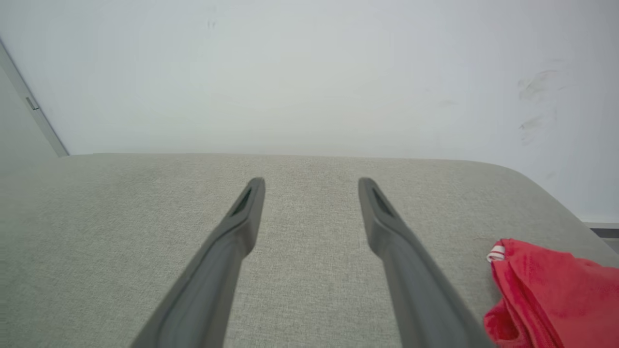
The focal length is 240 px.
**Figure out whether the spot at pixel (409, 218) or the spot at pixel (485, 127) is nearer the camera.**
Should be the spot at pixel (409, 218).

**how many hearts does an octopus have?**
an octopus has three hearts.

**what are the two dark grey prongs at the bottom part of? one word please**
gripper

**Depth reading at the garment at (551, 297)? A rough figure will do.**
It's about 18 centimetres away.

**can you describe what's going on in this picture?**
two grey gripper fingers reach out over a mostly empty, speckled grey surface. a crumpled red cloth lies at the right edge, and there's a plain white wall behind with a few smudges on it.

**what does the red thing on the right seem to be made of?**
it looks like it's made of soft fabric.

